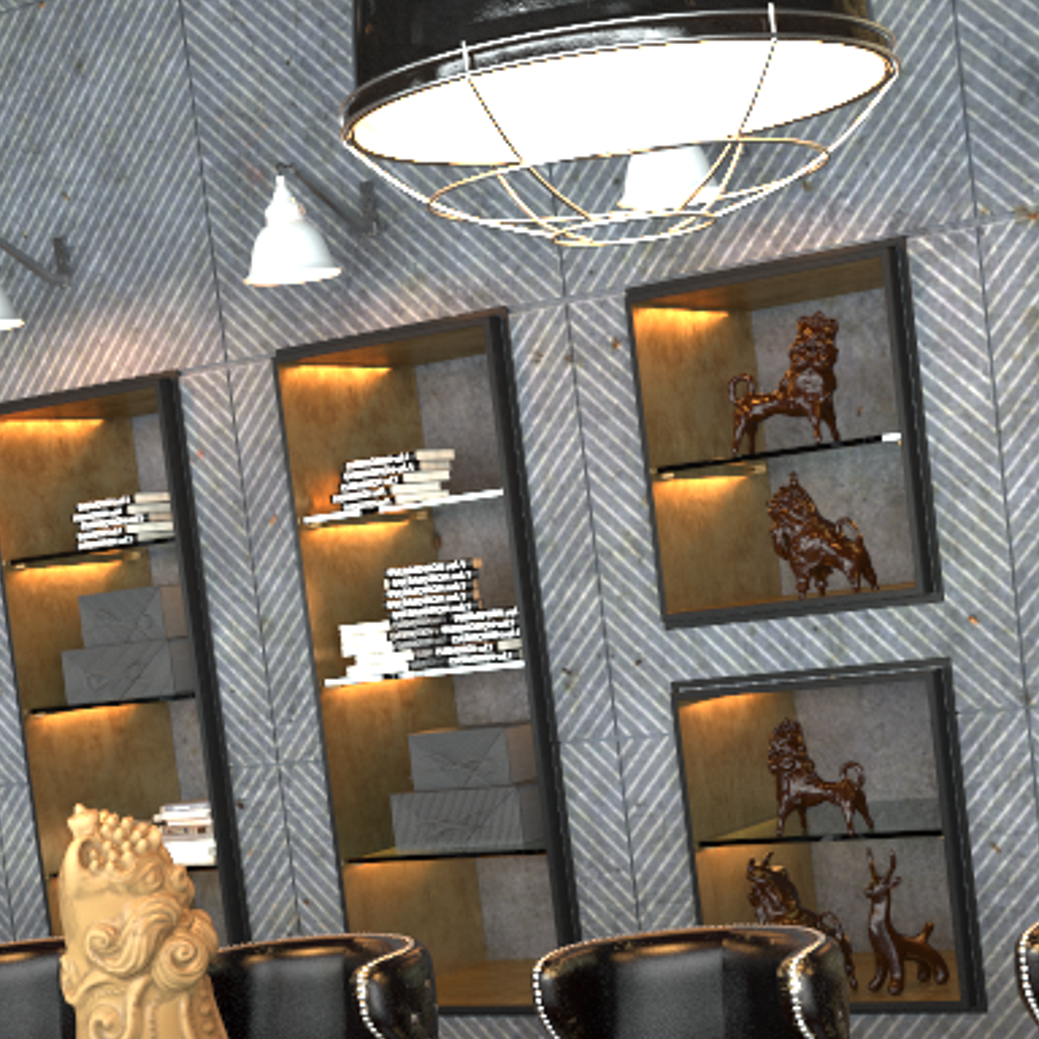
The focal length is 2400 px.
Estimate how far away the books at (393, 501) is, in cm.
655.8
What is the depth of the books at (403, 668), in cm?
658.9
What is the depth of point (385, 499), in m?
6.56
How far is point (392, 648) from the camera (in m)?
6.59
